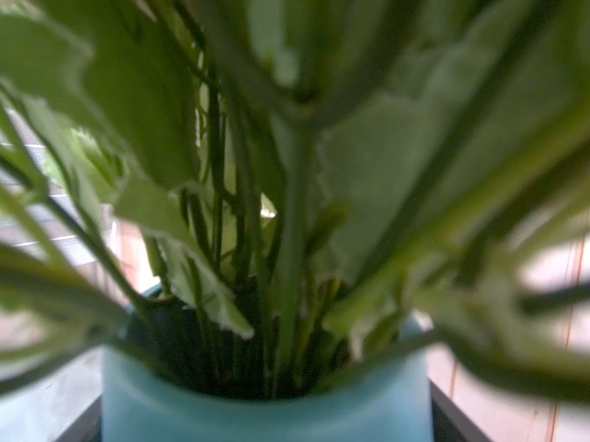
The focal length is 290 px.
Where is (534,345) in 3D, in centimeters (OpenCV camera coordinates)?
(3.8, 1.9, 5.1)

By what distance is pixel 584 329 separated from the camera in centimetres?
26.9

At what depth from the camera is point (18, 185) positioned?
57 millimetres

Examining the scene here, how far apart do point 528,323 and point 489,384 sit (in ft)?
0.039

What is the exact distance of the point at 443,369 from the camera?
1.057ft

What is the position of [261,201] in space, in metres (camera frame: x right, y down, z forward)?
(-0.008, -0.004, 0.062)

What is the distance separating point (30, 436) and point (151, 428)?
15.87 inches

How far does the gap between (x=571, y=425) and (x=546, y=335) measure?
1.092ft

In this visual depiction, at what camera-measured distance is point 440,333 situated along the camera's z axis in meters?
0.057

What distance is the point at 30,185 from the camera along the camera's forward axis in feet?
0.183

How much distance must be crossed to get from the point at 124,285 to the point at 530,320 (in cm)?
8.1

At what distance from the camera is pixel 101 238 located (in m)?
0.063

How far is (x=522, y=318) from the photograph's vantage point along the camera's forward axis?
0.054 meters

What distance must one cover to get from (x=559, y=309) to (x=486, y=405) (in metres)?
0.325

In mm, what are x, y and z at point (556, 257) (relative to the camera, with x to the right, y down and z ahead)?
(223, 29, 274)

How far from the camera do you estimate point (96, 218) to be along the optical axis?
0.060m
